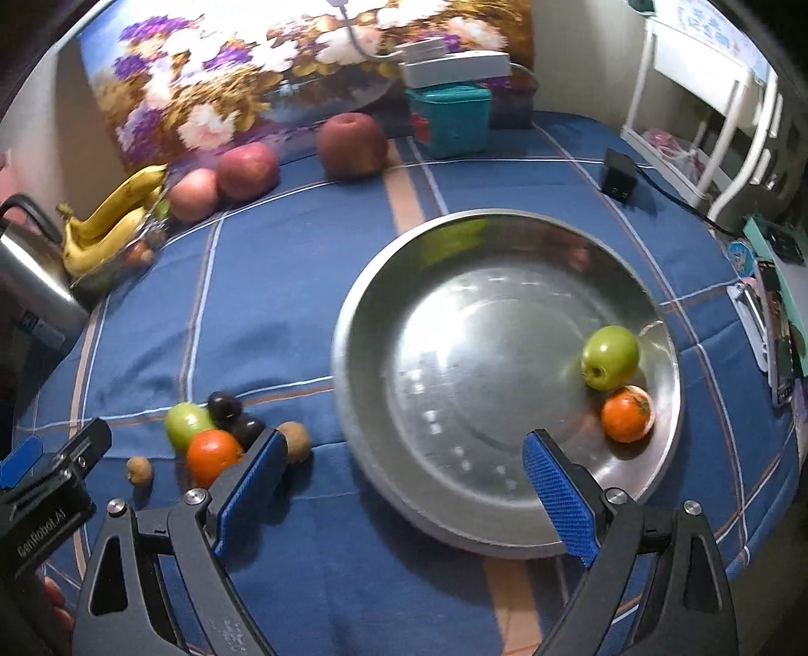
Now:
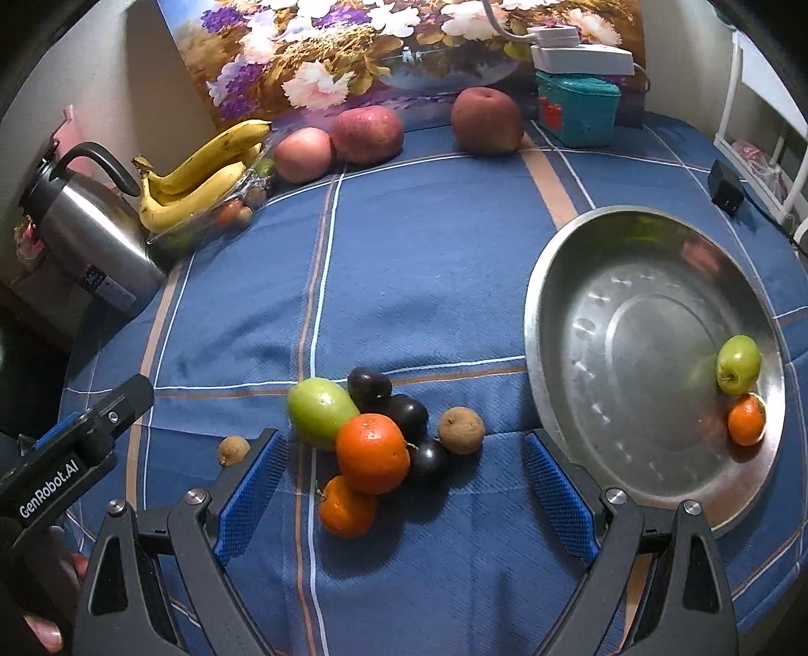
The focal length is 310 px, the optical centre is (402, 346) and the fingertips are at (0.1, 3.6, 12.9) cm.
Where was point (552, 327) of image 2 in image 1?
[374, 342]
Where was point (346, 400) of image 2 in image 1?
[205, 421]
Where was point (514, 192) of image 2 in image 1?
[371, 213]
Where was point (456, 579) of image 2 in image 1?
[310, 578]
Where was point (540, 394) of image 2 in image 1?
[344, 409]
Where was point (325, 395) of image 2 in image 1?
[190, 417]
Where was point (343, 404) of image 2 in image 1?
[202, 424]
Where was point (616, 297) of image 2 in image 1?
[457, 304]
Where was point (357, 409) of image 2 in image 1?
[214, 427]
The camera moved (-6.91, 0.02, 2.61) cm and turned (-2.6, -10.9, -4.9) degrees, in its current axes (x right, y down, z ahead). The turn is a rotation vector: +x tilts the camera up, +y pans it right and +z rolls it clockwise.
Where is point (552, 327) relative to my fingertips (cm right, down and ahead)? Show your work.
In image 1: (374, 342)
Lens distortion: too large to triangulate
Depth by eye ≈ 17.0 cm
Right of the camera ≈ 9.0 cm
Down from the camera ≈ -1.2 cm
Offset = (right, down, depth) − fingertips = (9.0, -1.2, 17.0) − (0.1, 3.6, 12.9) = (8.9, -4.8, 4.1) cm
If I closed now, would that point be between the fingertips? no
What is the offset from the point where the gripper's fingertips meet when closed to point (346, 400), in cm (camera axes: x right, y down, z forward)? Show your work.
In image 1: (205, 421)
Lens distortion: too large to triangulate
Depth by eye ≈ 17.0 cm
Right of the camera = (x − centre x) × depth ÷ focal length = (346 − 402) × 17.0 ÷ 310 = -3.1 cm
Down from the camera = (y − centre y) × depth ÷ focal length = (400 − 346) × 17.0 ÷ 310 = 3.0 cm
Offset = (right, down, depth) − fingertips = (-3.1, 3.0, 17.0) − (0.1, 3.6, 12.9) = (-3.2, -0.6, 4.1) cm
If I closed now, would that point be between the fingertips? no
